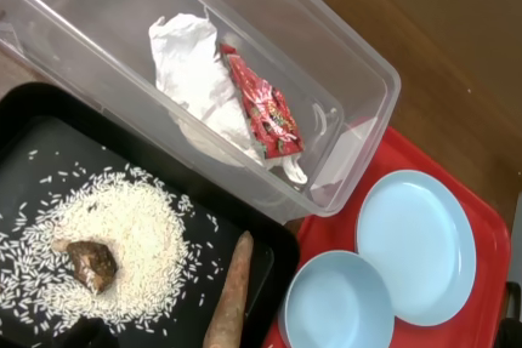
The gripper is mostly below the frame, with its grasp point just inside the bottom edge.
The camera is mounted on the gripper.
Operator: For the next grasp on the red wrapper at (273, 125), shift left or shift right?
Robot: Pretty sure it's left.
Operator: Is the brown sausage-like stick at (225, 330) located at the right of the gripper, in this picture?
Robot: No.
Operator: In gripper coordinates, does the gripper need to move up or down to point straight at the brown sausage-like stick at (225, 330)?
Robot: Move down.
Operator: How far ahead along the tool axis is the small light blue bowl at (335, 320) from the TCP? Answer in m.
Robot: Estimated 0.24 metres.
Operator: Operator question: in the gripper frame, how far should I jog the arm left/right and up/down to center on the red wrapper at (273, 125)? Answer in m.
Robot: It's 0.03 metres left and 0.04 metres down in the gripper's frame.
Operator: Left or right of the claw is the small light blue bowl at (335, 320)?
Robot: That's right.
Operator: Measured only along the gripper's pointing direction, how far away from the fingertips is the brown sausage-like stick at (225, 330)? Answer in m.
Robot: Around 0.18 metres forward.
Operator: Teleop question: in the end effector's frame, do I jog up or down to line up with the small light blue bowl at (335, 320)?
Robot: You'd move down.
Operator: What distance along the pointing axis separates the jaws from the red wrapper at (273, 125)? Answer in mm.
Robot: I'd say 319 millimetres.
